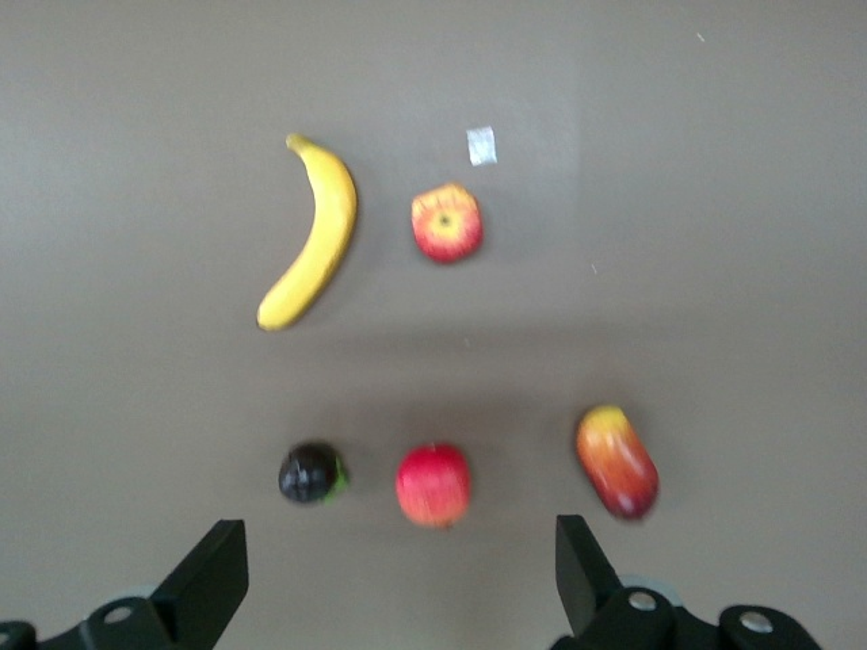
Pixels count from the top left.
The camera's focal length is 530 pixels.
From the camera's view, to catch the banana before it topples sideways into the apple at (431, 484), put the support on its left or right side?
Right.
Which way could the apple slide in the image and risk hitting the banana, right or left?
Left.
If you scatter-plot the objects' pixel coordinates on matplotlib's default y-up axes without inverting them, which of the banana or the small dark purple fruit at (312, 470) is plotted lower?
The banana.
